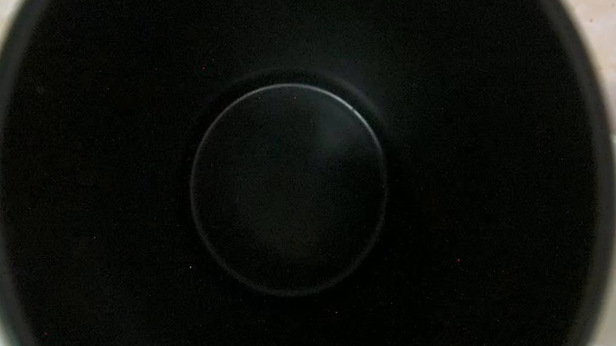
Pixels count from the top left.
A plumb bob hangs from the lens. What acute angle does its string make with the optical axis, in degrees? 20
